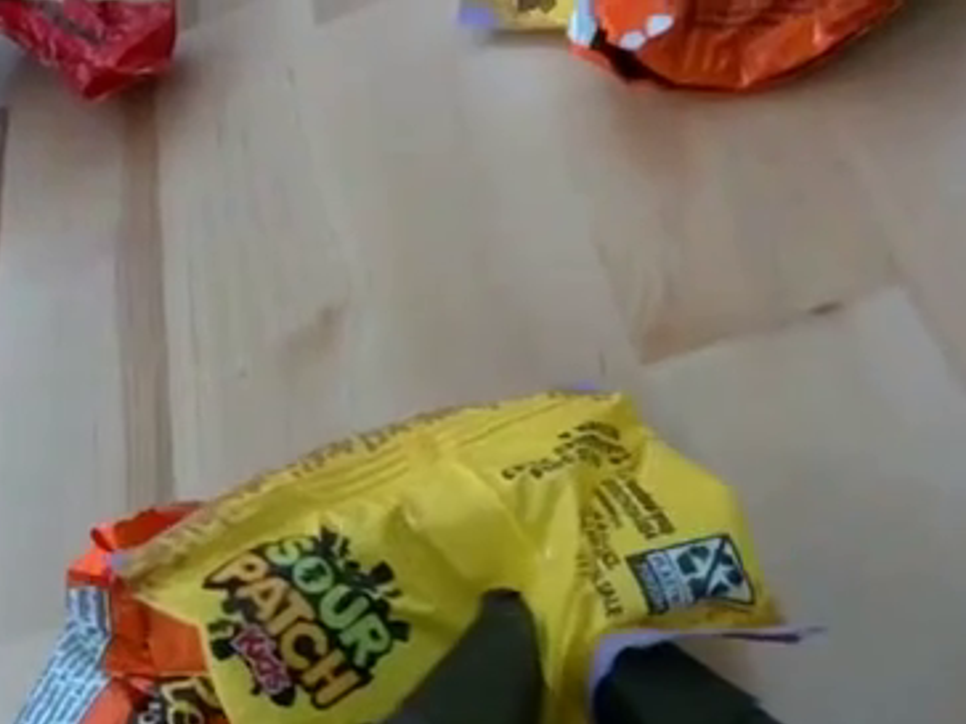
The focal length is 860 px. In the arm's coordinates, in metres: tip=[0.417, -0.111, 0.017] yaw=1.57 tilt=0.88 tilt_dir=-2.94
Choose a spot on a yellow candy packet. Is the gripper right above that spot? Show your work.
Yellow candy packet: pixel (449, 560)
Spot straight below the gripper: (554, 633)
Gap right in the picture ≈ -0.010 m
Gap up in the picture ≈ 0.006 m
Picture right, in the arm's axes = (cos(yaw), sin(yaw)) = (cos(1.57), sin(1.57)) = (0.001, 1.000)
Picture up, in the arm's axes = (-sin(yaw), cos(yaw)) = (-1.000, 0.001)
Move = gap right × picture right + gap up × picture up = -0.010 × (0.001, 1.000) + 0.006 × (-1.000, 0.001) = (-0.006, -0.010) m
Goal = tip + move = (0.417, -0.111) + (-0.006, -0.010) = (0.411, -0.121) m
Distance to move = √((-0.006)² + (-0.010)²) = 0.012 m
Lined up (within 0.02 m)? 0.012 < 0.02, so yes
